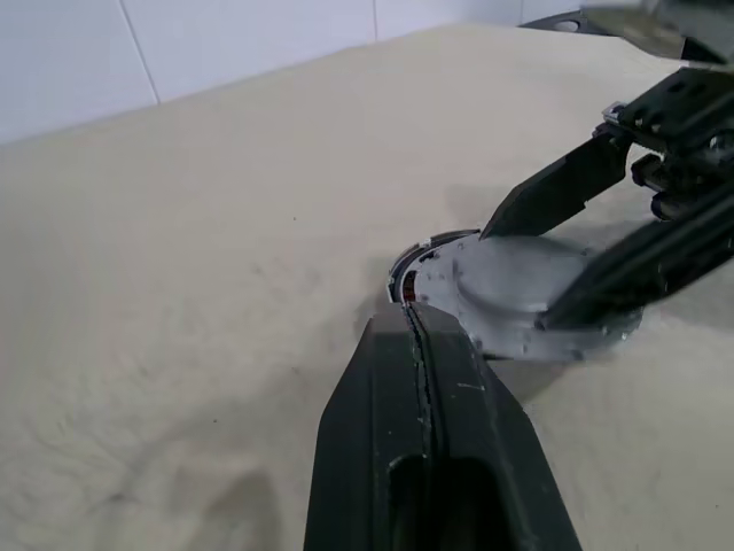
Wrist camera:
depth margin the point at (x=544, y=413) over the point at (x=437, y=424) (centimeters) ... 10.3
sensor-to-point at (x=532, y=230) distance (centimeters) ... 20.6
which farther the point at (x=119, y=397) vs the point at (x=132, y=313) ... point at (x=132, y=313)
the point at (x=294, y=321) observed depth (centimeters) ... 22.2
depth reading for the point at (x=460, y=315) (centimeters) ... 17.6
